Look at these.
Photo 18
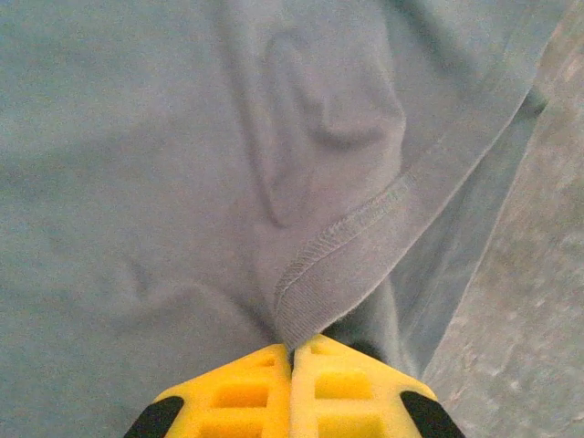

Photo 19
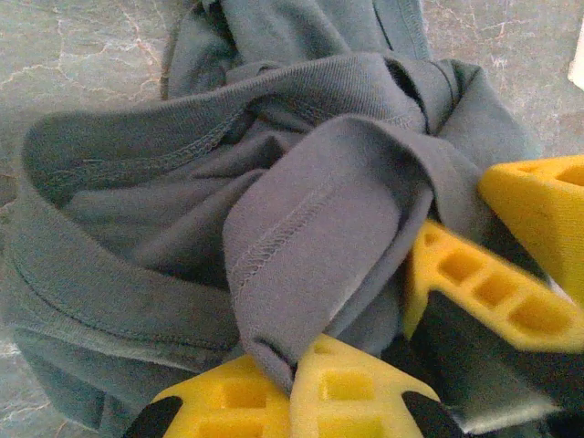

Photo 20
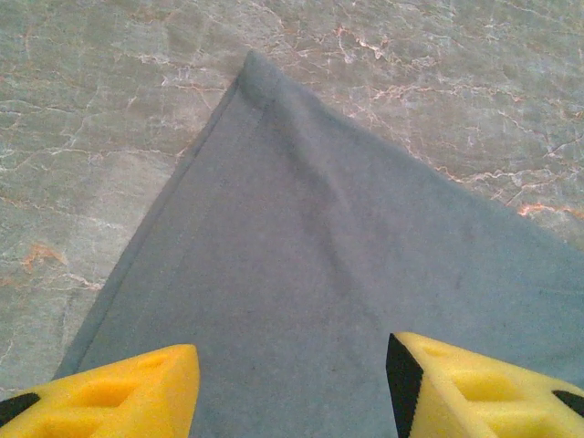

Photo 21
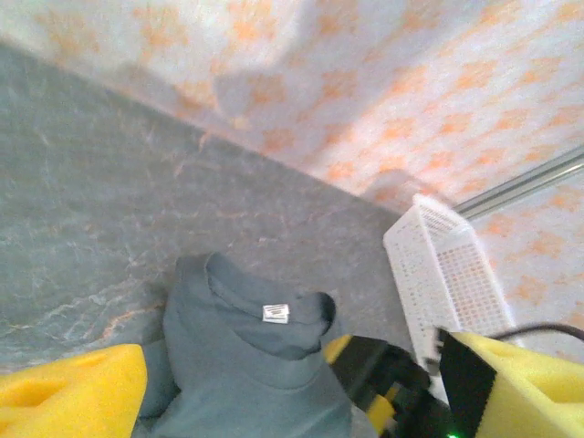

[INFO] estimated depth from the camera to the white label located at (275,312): 14 inches
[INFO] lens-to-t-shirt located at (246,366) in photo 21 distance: 13 inches
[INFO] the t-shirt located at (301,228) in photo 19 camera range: 4 inches
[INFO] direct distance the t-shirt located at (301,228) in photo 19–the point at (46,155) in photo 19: 3 inches
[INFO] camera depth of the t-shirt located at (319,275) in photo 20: 9 inches
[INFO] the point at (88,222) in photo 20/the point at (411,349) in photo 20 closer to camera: the point at (411,349) in photo 20
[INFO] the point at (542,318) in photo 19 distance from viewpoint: 3 inches
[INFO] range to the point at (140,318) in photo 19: 4 inches
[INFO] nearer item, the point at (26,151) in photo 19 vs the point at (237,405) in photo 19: the point at (237,405) in photo 19
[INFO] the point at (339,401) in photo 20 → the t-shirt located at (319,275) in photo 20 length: 3 inches
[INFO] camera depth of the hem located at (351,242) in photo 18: 6 inches
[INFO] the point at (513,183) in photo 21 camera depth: 29 inches
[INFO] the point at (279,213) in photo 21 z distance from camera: 21 inches
